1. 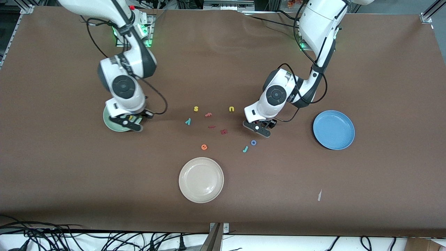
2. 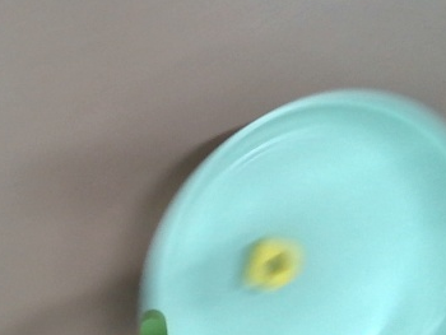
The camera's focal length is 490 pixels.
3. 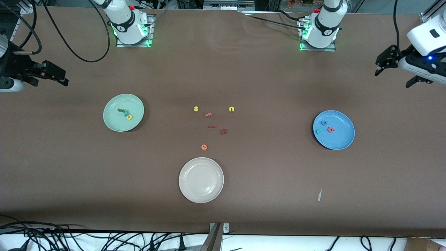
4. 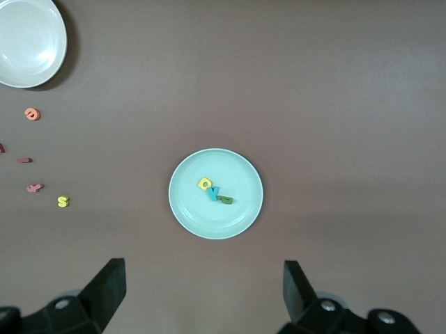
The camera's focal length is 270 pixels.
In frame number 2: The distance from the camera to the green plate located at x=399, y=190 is 28.6 cm.
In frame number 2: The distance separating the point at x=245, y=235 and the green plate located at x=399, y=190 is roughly 9.3 cm.
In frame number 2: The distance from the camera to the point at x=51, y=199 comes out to 22.9 cm.
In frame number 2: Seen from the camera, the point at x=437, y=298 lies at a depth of 29.7 cm.
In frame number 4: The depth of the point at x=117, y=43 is 54.6 cm.
